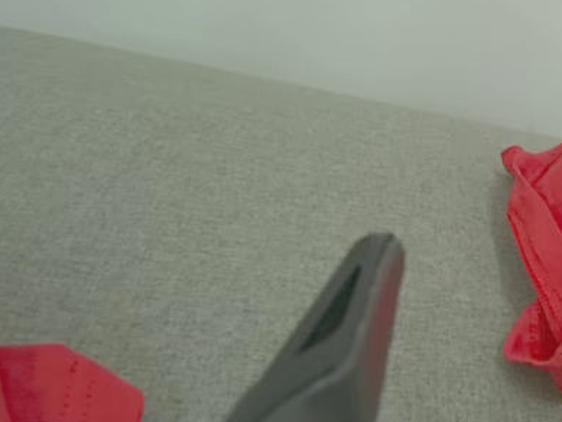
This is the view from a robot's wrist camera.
> does the spot at pixel 538,250 sit further than 20 inches away from the lens
Yes or no?
no
> What's the z-distance of the spot at pixel 458,204 from the camera?
12.3 inches
> I'd like to know the distance between the spot at pixel 386,159 and the spot at pixel 220,252.
4.1 inches
